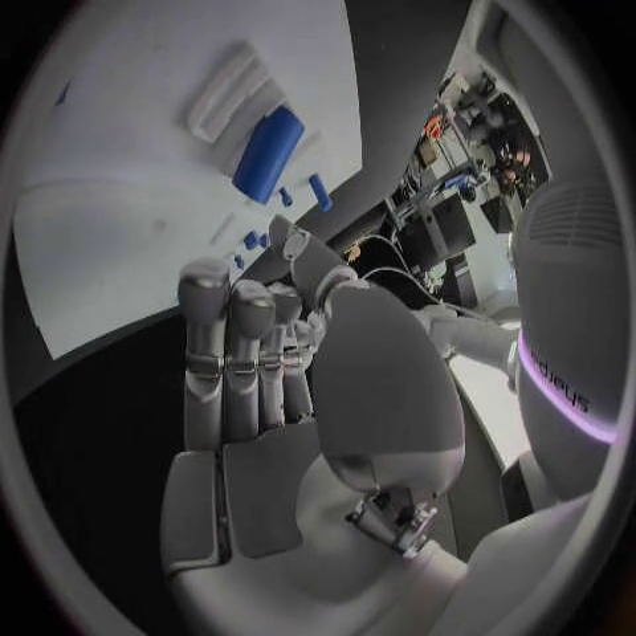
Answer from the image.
I want to know how far the blue block at (x=268, y=151) is from the camera.
Answer: It's 10.3 cm away.
Estimate depth: the point at (x=217, y=248).
Answer: It's 23.5 cm away.
Distance of the point at (x=200, y=248) from the lens?
Answer: Close to 20.5 cm.
The point at (x=198, y=217) — depth?
Answer: About 15.6 cm from the camera.
Is the point at (x=285, y=130) nearer the camera than the point at (x=296, y=167) is? Yes or no?
Answer: Yes.
What distance is the point at (x=178, y=195) from the camera at?
Answer: That's 11.5 cm.
what depth is the point at (x=253, y=236) at
Answer: It's about 24.8 cm away.
I'd like to know the distance between the blue block at (x=268, y=151) and the point at (x=178, y=195).
Answer: Somewhere around 8.7 cm.
